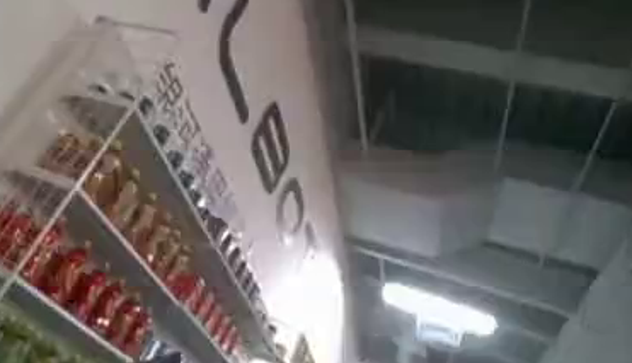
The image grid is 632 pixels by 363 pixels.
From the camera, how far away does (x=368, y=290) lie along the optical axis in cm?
731.1

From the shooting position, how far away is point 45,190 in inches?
65.65

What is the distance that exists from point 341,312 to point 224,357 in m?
3.879

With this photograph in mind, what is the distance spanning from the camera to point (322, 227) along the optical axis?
207.73 inches

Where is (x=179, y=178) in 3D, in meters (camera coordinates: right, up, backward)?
(-0.516, 0.011, -2.108)

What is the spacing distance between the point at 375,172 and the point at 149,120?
129.53 inches

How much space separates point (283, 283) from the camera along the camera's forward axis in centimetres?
471.7

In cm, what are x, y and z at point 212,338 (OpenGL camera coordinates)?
(-53.8, -80.8, -283.2)

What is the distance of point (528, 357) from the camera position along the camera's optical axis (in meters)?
7.019

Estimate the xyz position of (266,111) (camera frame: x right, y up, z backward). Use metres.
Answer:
(-0.310, 0.423, -3.514)

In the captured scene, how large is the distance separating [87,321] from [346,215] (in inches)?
151.70

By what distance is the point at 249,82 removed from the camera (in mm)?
3230

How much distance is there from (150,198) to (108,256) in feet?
0.865

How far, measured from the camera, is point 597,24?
11.438 feet

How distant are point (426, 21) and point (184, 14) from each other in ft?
6.023

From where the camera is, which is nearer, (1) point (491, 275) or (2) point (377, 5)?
(2) point (377, 5)

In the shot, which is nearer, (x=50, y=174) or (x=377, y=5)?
(x=50, y=174)

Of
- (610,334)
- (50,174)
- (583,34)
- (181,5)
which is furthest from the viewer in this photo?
(610,334)

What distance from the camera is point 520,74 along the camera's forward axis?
3.643 meters

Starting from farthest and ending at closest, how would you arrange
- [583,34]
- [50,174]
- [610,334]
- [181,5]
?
[610,334]
[583,34]
[181,5]
[50,174]

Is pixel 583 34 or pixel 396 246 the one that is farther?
pixel 396 246

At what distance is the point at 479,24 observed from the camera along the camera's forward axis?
3682mm

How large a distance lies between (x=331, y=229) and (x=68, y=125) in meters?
3.791
